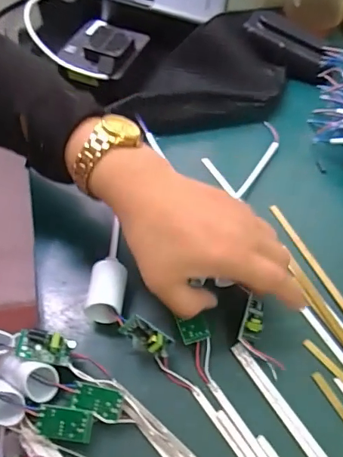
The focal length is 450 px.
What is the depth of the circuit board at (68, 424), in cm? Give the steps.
Edges: (35, 421), (92, 428)
Actual span ≈ 4.0 cm
Span in pixels = √((92 − 35)² + (428 − 421)²) = 57 px
Depth = focal length × actual span ÷ span in pixels = 450 × 4.0 ÷ 57 = 31.6 cm
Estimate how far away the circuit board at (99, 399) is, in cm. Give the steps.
Edges: (68, 395), (120, 417)
Actual span ≈ 3.9 cm
Span in pixels = √((120 − 68)² + (417 − 395)²) = 56 px
Depth = focal length × actual span ÷ span in pixels = 450 × 3.9 ÷ 56 = 31.3 cm
